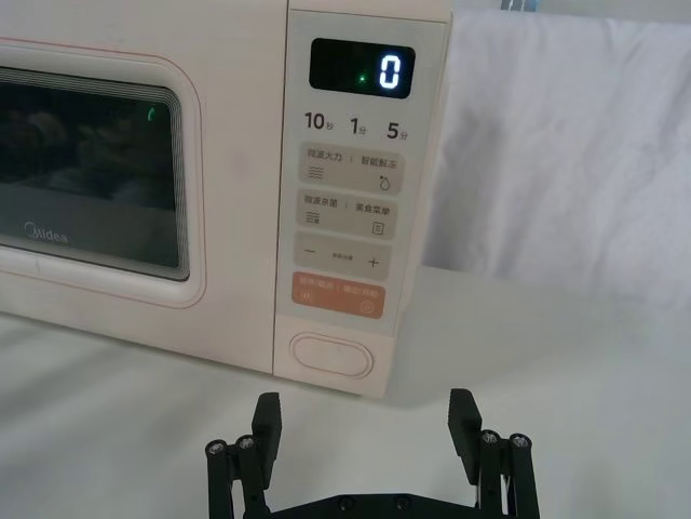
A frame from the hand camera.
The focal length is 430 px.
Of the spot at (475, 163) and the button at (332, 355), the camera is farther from the spot at (475, 163).
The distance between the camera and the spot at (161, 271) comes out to 29.4 cm.
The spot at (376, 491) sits 24.5 cm from the camera.
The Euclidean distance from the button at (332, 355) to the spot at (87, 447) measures 15.5 cm.
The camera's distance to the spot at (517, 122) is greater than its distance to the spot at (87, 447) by 29.1 cm.
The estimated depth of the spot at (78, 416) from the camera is 26.7 cm.
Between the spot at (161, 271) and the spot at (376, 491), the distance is 19.8 cm.
